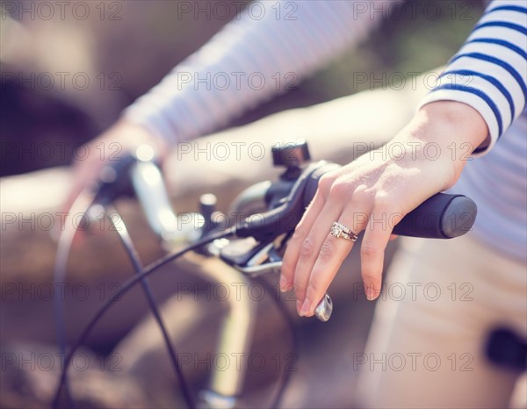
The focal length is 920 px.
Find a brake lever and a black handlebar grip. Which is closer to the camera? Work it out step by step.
Brake lever: pixel (275, 267), depth: about 59.6 cm
Black handlebar grip: pixel (423, 216), depth: about 53.5 cm
Depths: 53.5 < 59.6
Answer: black handlebar grip
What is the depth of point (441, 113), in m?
0.564
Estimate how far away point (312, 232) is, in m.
0.554
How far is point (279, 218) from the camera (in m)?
0.601
